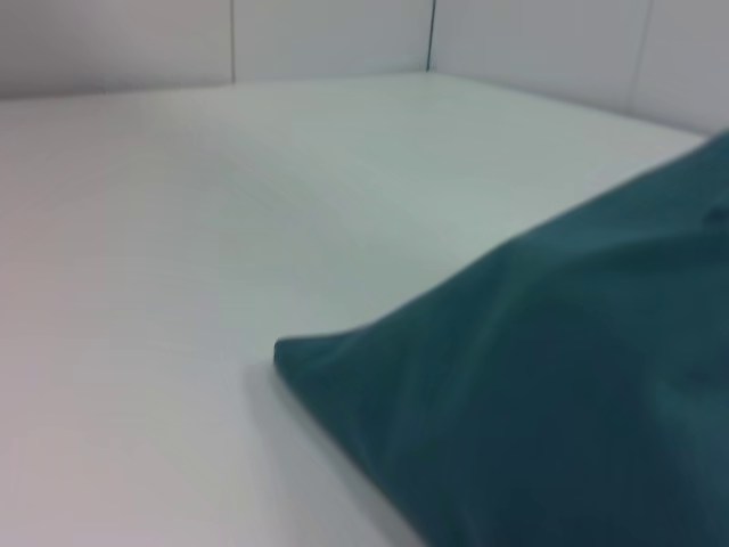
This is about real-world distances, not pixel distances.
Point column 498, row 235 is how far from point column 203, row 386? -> approx 10.8 inches
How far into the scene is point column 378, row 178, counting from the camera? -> The depth is 24.6 inches.
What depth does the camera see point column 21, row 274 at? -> About 16.2 inches.
